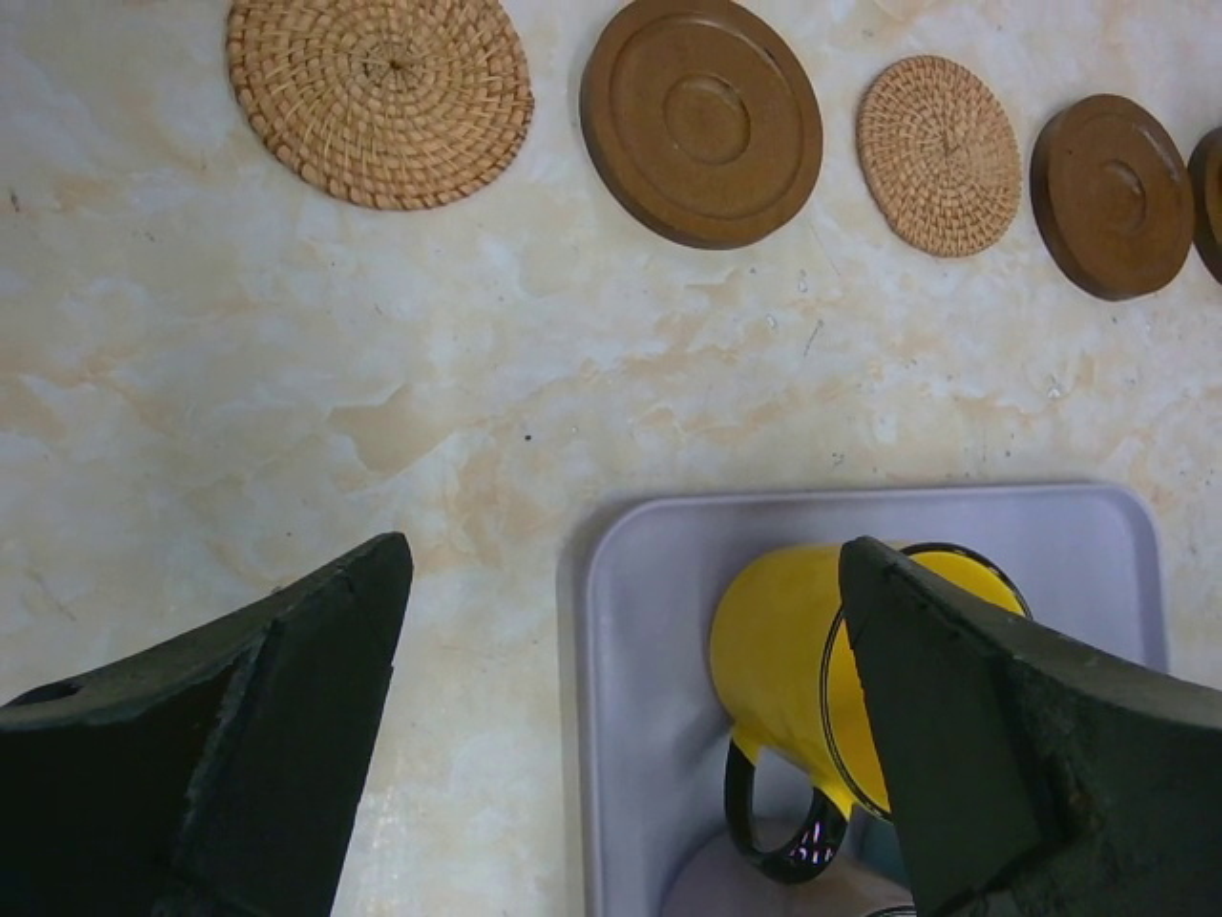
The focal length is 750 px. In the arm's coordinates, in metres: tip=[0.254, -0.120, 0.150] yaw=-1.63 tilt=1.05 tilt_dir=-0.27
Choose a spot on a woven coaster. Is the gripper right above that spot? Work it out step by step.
Woven coaster: at (396, 104)
Where the gripper would land: (505, 562)
Gap right in the picture ~ -0.046 m
Gap up in the picture ~ 0.167 m
Picture right, in the arm's axes = (cos(yaw), sin(yaw)) = (cos(-1.63), sin(-1.63)) = (-0.059, -0.998)
Picture up, in the arm's axes = (-sin(yaw), cos(yaw)) = (0.998, -0.059)
Move = gap right * picture right + gap up * picture up = -0.046 * (-0.059, -0.998) + 0.167 * (0.998, -0.059) = (0.169, 0.036) m
New position = tip + move = (0.254, -0.120) + (0.169, 0.036) = (0.423, -0.084) m
Distance to move = sqrt(0.169**2 + 0.036**2) = 0.173 m
Lined up (within 0.02 m)? 0.173 >= 0.02, so no
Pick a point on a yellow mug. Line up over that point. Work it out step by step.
Yellow mug: at (783, 663)
Where the gripper would land: (505, 562)
Gap right in the picture ~ 0.082 m
Gap up in the picture ~ -0.034 m
Picture right, in the arm's axes = (cos(yaw), sin(yaw)) = (cos(-1.63), sin(-1.63)) = (-0.059, -0.998)
Picture up, in the arm's axes = (-sin(yaw), cos(yaw)) = (0.998, -0.059)
Move = gap right * picture right + gap up * picture up = 0.082 * (-0.059, -0.998) + (-0.034) * (0.998, -0.059) = (-0.039, -0.080) m
New position = tip + move = (0.254, -0.120) + (-0.039, -0.080) = (0.215, -0.200) m
Distance to move = sqrt((-0.039)**2 + (-0.080)**2) = 0.089 m
Lined up before the move (within 0.02 m)? 0.089 >= 0.02, so no
